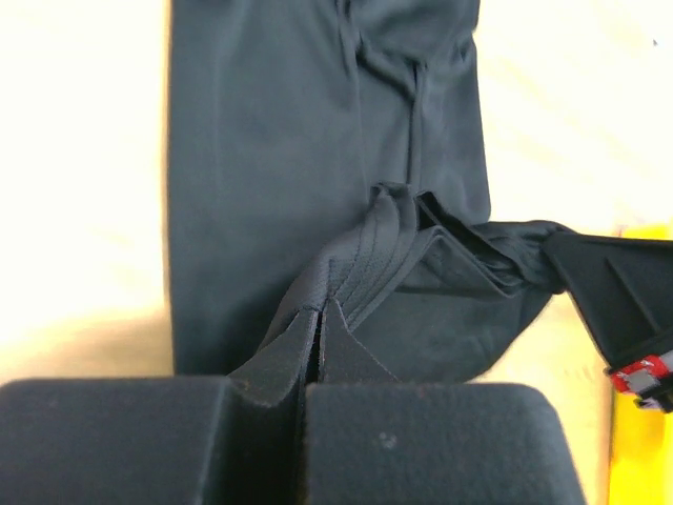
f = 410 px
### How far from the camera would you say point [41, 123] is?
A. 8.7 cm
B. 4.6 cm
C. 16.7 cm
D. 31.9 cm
C

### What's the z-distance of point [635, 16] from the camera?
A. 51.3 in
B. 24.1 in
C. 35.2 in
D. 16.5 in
B

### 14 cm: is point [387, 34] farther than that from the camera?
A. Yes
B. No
A

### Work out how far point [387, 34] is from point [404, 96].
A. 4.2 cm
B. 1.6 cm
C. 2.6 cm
A

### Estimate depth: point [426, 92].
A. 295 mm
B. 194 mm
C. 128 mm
A

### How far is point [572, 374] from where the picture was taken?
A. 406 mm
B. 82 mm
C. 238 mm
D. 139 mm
A

